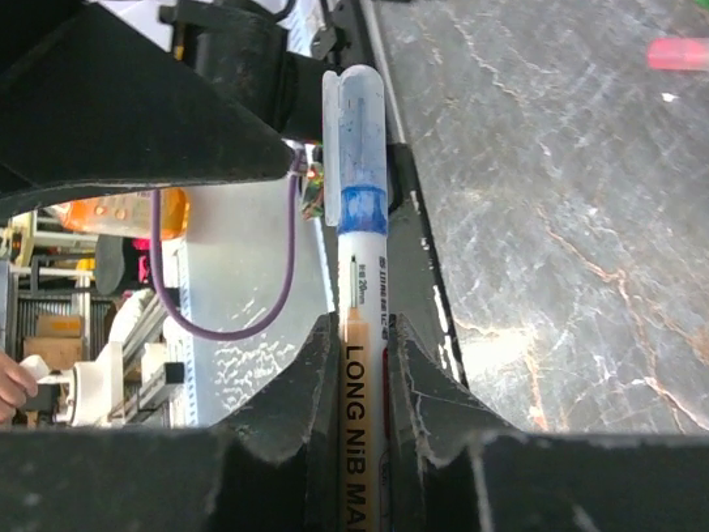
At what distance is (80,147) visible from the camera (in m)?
0.160

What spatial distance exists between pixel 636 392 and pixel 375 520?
0.592 feet

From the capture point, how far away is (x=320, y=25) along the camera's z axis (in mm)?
498

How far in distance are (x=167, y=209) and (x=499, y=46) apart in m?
0.561

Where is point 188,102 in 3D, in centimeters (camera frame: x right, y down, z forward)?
(-5.2, -5.1, 17.8)

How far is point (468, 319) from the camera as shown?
0.331 m

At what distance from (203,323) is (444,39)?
1.584ft

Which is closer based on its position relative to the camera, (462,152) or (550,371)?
(550,371)

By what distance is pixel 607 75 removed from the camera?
0.263 meters

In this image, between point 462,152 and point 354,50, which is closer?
point 462,152

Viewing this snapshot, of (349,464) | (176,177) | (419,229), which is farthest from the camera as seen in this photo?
(419,229)

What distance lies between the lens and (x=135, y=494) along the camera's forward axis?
3.3 cm

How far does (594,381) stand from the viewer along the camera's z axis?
10.19 inches

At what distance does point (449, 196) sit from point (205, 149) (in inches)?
8.05

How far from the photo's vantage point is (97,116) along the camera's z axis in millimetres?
164

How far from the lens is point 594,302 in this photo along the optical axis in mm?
261

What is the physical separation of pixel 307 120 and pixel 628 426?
0.281 metres

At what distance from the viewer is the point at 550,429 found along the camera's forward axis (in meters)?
0.278

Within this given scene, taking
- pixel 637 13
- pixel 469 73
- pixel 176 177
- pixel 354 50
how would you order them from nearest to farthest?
pixel 176 177, pixel 637 13, pixel 469 73, pixel 354 50

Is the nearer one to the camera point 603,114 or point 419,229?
point 603,114

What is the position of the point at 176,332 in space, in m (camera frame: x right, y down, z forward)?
(-0.245, 0.092, 0.790)

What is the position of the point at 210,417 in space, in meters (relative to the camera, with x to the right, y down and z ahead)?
(-0.167, 0.177, 0.665)

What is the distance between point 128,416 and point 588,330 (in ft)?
2.625
